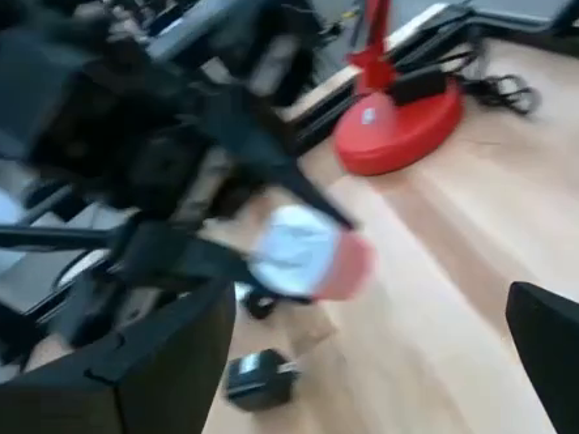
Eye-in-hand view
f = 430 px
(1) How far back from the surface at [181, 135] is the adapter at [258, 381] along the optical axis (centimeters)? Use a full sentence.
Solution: Behind the surface at [181, 135], at a greater camera distance, sits the adapter at [258, 381], by 8.9 cm.
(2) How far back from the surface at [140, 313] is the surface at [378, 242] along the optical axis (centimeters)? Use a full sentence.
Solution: Behind the surface at [140, 313], at a greater camera distance, sits the surface at [378, 242], by 15.6 cm.
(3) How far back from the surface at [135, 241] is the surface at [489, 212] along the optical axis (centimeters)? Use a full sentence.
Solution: Behind the surface at [135, 241], at a greater camera distance, sits the surface at [489, 212], by 12.1 cm.
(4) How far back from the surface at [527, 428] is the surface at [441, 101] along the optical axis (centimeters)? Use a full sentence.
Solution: Behind the surface at [527, 428], at a greater camera distance, sits the surface at [441, 101], by 21.3 cm.
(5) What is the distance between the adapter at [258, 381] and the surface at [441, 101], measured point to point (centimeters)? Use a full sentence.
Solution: Taking depth into account, the adapter at [258, 381] and the surface at [441, 101] are 31.1 cm apart.
